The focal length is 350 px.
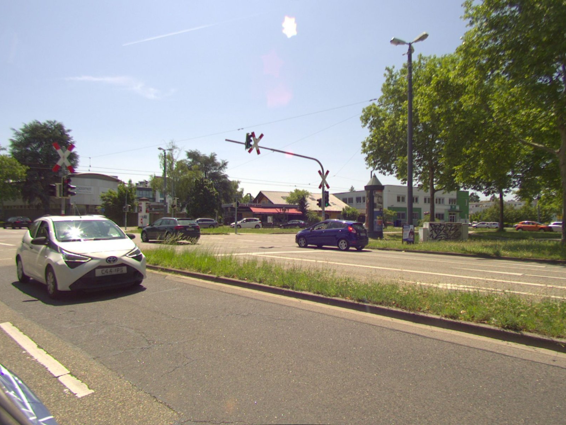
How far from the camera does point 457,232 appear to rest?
22359 mm

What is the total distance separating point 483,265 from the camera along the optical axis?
35.1 feet

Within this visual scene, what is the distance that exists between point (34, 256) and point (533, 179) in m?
37.5

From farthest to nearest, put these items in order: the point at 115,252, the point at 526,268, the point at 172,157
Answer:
the point at 172,157 → the point at 526,268 → the point at 115,252

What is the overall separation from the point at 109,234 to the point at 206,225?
11024 mm

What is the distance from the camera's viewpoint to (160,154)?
55.8m

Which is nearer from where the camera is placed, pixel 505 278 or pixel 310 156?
pixel 505 278

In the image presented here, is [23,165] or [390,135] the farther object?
[23,165]

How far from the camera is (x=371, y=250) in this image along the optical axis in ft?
51.9

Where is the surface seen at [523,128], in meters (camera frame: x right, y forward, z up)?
(13.86, 19.72, 4.70)

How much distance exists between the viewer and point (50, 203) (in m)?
69.4

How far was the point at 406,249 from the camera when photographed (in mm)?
16895

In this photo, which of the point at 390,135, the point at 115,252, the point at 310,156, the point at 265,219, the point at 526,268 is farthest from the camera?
the point at 265,219

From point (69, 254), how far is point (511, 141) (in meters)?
22.1

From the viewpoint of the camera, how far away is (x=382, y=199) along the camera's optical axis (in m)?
29.8

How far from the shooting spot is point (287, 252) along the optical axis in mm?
14019

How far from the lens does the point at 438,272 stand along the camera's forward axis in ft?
28.8

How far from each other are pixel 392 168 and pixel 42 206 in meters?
68.9

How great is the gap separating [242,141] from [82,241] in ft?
45.5

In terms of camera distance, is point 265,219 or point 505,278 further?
point 265,219

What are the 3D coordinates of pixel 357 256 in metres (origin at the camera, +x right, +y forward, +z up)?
(2.71, 12.60, -1.54)

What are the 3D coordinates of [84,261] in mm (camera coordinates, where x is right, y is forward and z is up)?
(-3996, 7291, -949)

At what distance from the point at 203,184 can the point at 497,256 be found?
49362 millimetres
